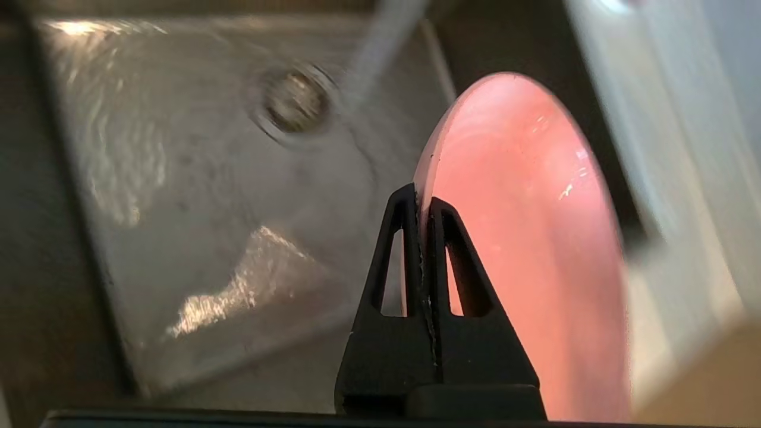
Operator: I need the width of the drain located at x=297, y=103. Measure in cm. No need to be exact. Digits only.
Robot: 8
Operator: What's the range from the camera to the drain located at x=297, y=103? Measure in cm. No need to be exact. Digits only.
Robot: 49
